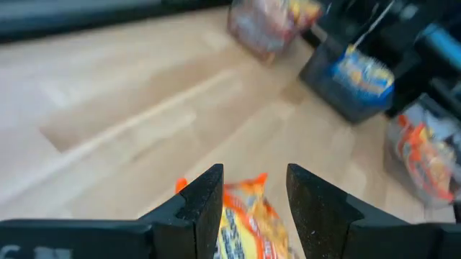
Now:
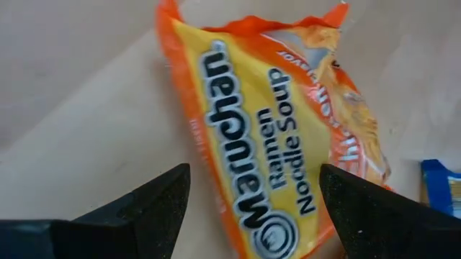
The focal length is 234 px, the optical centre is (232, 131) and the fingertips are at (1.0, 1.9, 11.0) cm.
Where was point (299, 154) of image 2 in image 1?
[241, 250]
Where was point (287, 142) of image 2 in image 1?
[235, 244]
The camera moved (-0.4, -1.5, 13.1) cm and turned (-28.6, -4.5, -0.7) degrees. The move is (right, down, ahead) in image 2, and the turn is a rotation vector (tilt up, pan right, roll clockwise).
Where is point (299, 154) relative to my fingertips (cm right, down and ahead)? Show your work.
Match in image 1: (241, 250)
Lens distortion: small
Without the rotation = (241, 250) rotated by (28.6, 4.5, 0.7) degrees = (257, 125)
Shift in x = 257 - 299 = -42 px
Pixels from centre = 257 - 232 = 25 px
Depth = (focal length × move right - pixels from centre × move ahead) / shift = (234 × (-0.4) - 25 × 13.1) / (-42) = (-93.6 - 327.5) / (-42) = -421.1 / (-42) = 10.0 cm
Right of the camera = (x - centre x) × depth / focal length = (299 - 232) × 10.0 / 234 = 2.9 cm
Down from the camera = (y - centre y) × depth / focal length = (154 - 131) × 10.0 / 234 = 1.0 cm
From the fingertips = (right, down, depth) - fingertips = (2.9, 1.0, 10.0) - (1.0, 1.9, 11.0) = (1.9, -0.9, -1.0) cm
Would closing now pinch that exact spot? maybe
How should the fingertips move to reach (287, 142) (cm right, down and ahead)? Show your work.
Match in image 1: (235, 244)
Lens distortion: small
Without the rotation = (235, 244) rotated by (28.6, 4.5, 0.7) degrees = (252, 120)
Shift in x = 252 - 287 = -35 px
Pixels from centre = 252 - 232 = 20 px
Depth = (focal length × move right - pixels from centre × move ahead) / shift = (234 × (-0.4) - 20 × 13.1) / (-35) = (-93.6 - 262) / (-35) = -355.6 / (-35) = 10.2 cm
Right of the camera = (x - centre x) × depth / focal length = (287 - 232) × 10.2 / 234 = 2.4 cm
Down from the camera = (y - centre y) × depth / focal length = (142 - 131) × 10.2 / 234 = 0.5 cm
From the fingertips = (right, down, depth) - fingertips = (2.4, 0.5, 10.2) - (1.0, 1.9, 11.0) = (1.4, -1.4, -0.8) cm
Would closing now pinch that exact spot? maybe
